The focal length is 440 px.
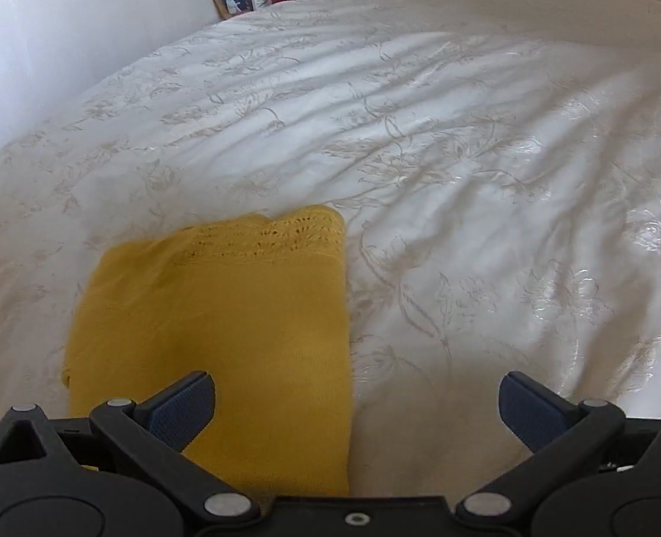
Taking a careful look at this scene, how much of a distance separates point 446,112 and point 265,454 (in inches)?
17.93

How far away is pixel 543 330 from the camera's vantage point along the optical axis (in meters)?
0.28

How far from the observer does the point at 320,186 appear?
444 mm

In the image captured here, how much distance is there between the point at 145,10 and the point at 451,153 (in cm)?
159.9

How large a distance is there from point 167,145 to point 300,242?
342 mm

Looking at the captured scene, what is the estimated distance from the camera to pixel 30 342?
13.52 inches

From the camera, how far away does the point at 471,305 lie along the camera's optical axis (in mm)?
303

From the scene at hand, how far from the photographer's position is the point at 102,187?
524 millimetres

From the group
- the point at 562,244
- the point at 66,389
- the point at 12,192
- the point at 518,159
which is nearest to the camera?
the point at 66,389

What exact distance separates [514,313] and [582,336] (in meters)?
0.05

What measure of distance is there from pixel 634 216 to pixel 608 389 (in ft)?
0.65

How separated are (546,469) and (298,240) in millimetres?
295

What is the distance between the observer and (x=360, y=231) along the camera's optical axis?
1.241 ft

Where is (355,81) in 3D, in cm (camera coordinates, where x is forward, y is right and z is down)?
(60.6, 3.4, -27.4)

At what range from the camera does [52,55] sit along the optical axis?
1225 mm

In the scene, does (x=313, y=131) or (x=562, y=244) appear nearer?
(x=562, y=244)

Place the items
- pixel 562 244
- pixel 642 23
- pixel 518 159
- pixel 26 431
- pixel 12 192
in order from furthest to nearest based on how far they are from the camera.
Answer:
pixel 642 23, pixel 12 192, pixel 518 159, pixel 562 244, pixel 26 431

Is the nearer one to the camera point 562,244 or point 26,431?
point 26,431

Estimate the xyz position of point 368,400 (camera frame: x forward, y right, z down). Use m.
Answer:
(0.263, 0.023, 0.081)

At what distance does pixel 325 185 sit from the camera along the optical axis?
443 millimetres

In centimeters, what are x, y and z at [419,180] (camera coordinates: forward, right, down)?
(42.3, 8.8, -8.7)

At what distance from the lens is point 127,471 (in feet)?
0.23
